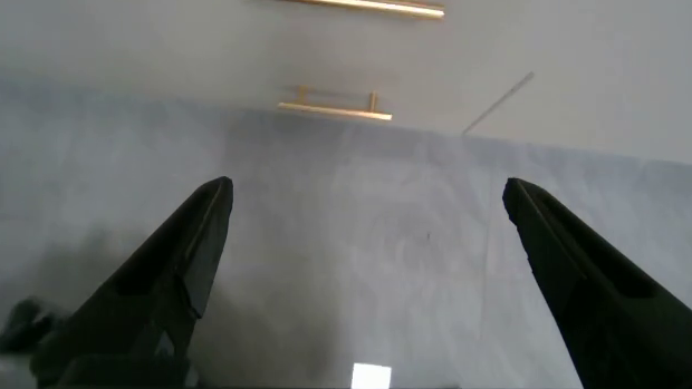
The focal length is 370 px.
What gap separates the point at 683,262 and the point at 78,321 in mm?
984

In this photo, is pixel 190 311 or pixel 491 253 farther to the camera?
pixel 491 253

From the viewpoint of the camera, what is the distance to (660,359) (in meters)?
0.067

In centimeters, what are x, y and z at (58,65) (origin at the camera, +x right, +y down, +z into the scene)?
(-41.8, -18.9, 52.1)

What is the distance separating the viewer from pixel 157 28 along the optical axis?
38.6cm

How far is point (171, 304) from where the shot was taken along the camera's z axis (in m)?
0.082

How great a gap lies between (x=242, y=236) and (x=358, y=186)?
0.773 feet

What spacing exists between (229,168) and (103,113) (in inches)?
10.55

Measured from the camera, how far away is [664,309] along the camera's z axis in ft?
0.250

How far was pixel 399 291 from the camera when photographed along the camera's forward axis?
667 mm

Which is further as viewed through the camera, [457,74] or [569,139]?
[569,139]

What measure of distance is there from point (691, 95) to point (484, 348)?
0.490m

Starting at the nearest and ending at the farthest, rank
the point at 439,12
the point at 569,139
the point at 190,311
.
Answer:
the point at 190,311 → the point at 439,12 → the point at 569,139

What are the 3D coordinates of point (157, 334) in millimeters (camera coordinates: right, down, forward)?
(-39, 30, 75)

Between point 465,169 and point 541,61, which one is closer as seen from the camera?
point 541,61

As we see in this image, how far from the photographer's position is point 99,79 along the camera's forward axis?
0.561m

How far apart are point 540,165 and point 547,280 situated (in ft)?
2.362

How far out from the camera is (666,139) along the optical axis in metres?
0.590

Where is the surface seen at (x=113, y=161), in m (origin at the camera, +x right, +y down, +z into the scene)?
(-0.438, -0.063, 0.677)

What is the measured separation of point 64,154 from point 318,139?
48.0 centimetres

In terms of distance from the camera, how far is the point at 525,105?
51.1 cm

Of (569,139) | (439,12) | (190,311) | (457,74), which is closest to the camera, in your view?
(190,311)

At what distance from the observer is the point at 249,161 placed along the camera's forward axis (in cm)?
69.0
